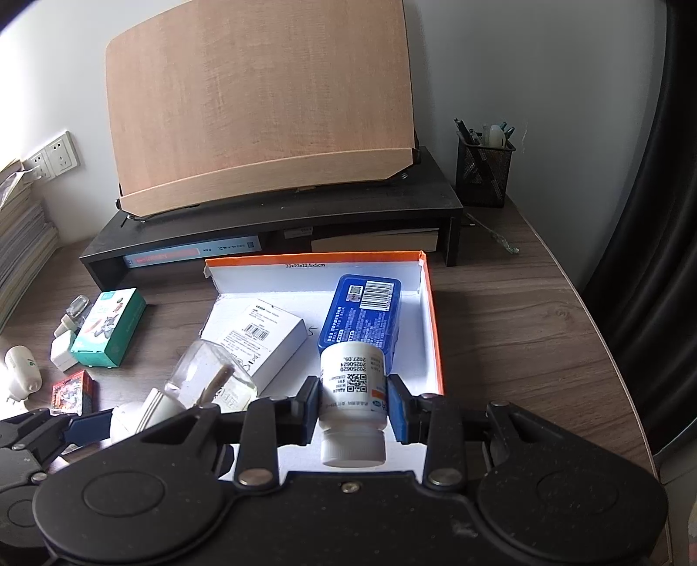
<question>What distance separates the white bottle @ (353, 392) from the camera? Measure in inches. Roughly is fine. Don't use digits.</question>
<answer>five inches</answer>
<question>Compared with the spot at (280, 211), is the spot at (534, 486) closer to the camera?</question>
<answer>yes</answer>
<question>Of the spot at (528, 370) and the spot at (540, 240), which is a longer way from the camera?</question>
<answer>the spot at (540, 240)</answer>
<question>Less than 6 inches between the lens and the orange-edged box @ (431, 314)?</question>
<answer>no</answer>
